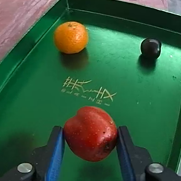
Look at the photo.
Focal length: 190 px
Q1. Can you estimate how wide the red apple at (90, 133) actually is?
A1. About 0.031 m.

